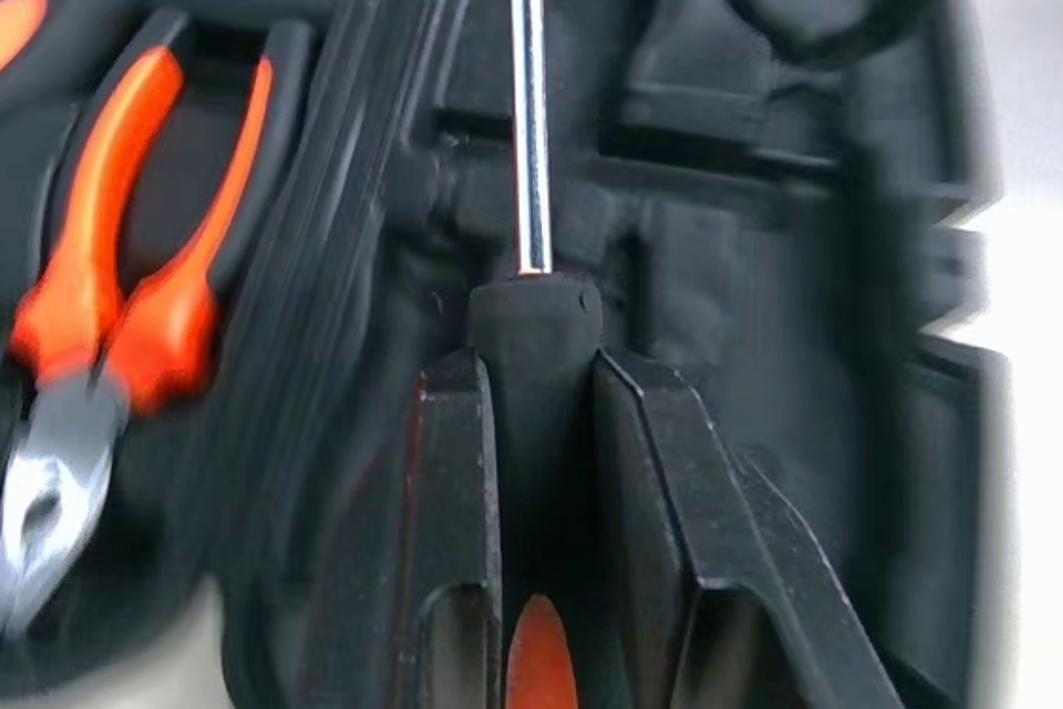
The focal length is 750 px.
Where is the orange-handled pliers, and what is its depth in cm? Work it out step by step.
Location: (108, 359)
Endpoints: (36, 287), (210, 350)
Size in the image = sqrt((210 - 36)^2 + (350 - 287)^2) = 185 px
Physical size ≈ 3.9 cm
Depth = focal length * physical size / size in the image = 750 * 3.9 / 185 = 15.8 cm
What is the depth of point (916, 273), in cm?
15.9
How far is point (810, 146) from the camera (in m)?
0.18
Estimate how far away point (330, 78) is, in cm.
17.3
